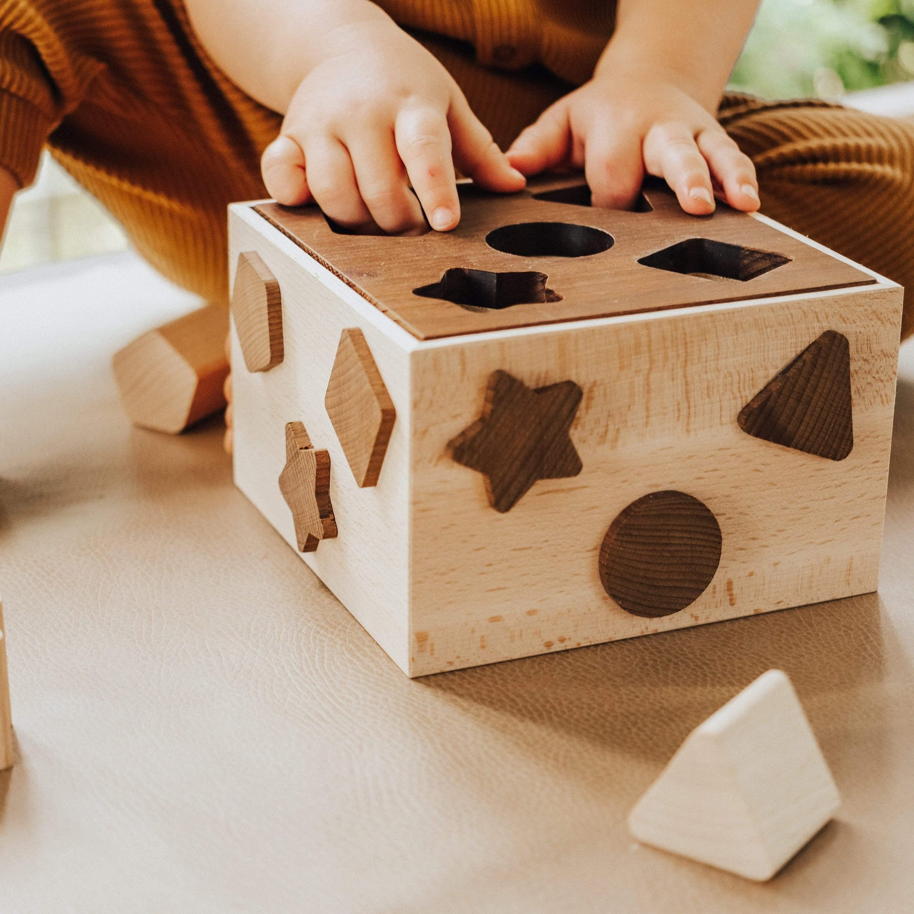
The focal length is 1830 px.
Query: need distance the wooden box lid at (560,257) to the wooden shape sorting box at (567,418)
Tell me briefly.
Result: approx 7.3 cm
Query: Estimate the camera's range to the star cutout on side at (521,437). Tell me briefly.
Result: About 52.5 cm.
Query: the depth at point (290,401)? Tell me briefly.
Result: Somewhere near 59.9 cm.
